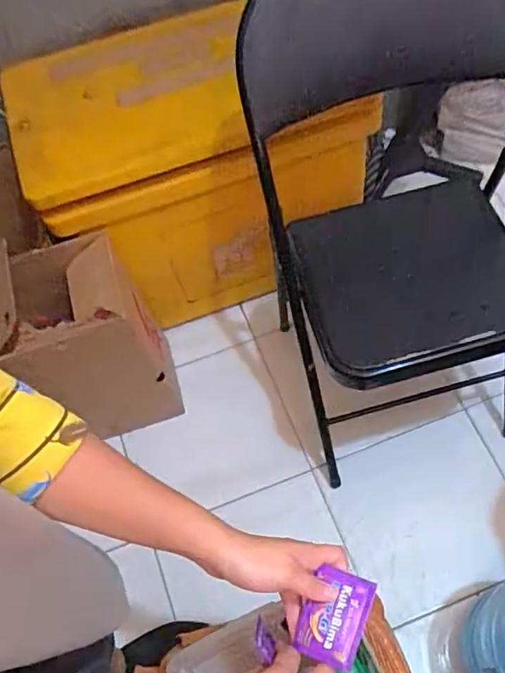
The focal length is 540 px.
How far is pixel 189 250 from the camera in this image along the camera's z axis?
1322 millimetres

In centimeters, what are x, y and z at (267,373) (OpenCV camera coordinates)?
(4.9, 11.4, 142.6)

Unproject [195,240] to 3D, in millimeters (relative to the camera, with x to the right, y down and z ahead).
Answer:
(-111, -184, 1304)

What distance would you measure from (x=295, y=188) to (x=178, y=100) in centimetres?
27.7

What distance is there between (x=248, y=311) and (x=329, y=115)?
0.546 metres

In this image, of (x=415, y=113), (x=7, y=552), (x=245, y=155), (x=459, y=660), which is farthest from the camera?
(x=415, y=113)

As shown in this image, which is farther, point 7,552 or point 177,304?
point 177,304

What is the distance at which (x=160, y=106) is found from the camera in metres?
1.258

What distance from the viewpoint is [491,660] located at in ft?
2.841

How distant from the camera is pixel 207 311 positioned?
1.475m

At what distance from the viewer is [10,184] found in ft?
4.552

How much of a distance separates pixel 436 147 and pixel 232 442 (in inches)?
41.02

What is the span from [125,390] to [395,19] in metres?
0.819

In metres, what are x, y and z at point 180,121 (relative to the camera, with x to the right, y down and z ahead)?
(-0.124, -0.388, 1.217)

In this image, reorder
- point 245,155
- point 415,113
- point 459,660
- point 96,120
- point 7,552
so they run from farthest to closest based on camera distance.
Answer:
1. point 415,113
2. point 96,120
3. point 245,155
4. point 459,660
5. point 7,552

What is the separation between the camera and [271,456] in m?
1.282

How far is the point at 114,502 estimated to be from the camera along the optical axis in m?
0.392

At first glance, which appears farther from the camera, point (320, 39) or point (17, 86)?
point (17, 86)

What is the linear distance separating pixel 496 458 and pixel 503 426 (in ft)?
0.268

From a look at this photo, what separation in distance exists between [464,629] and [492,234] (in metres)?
0.750

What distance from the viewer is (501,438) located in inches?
48.12

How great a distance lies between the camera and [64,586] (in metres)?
0.434
